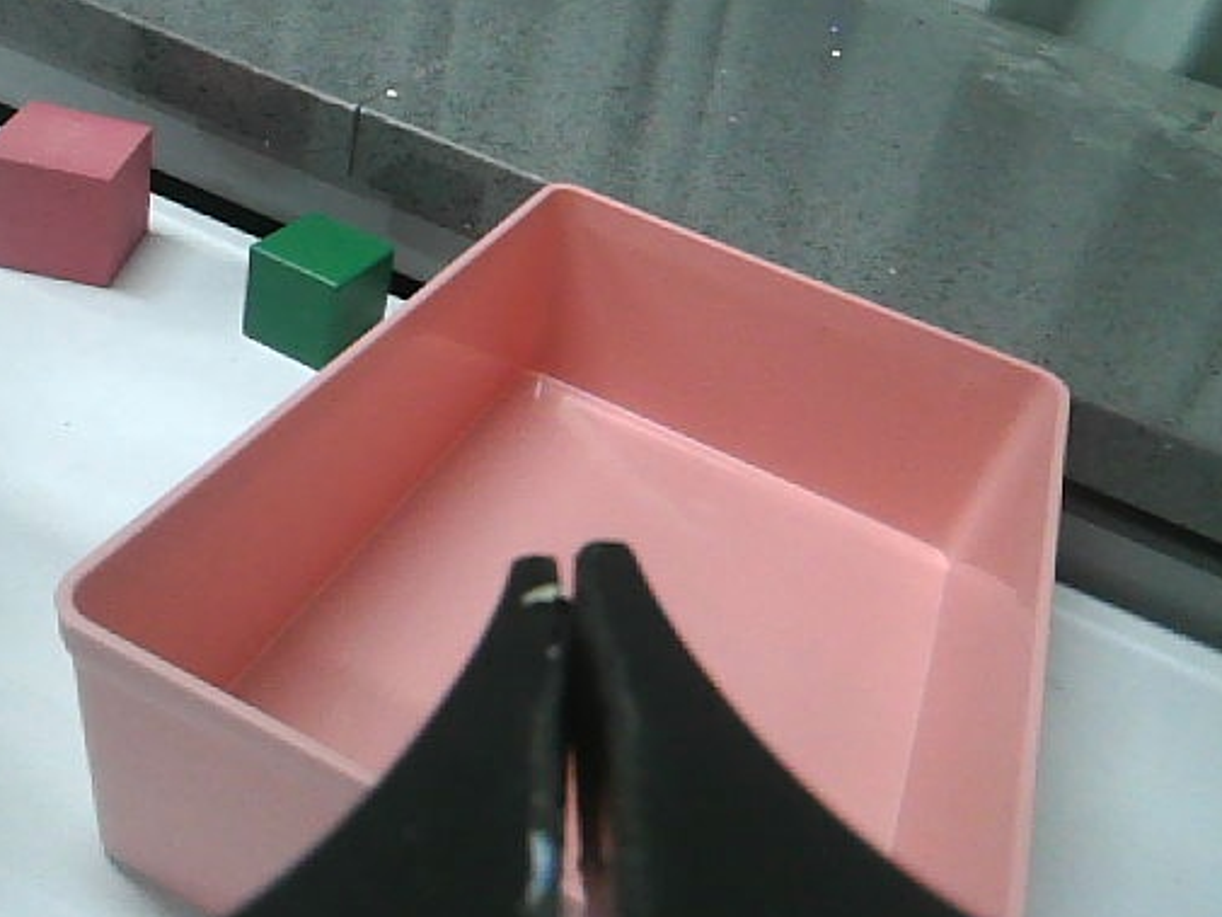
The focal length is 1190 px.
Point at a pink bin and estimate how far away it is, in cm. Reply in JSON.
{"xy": [826, 475], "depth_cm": 54.6}
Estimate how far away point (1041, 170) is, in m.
0.74
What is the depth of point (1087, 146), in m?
0.80
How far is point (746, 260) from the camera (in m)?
0.52
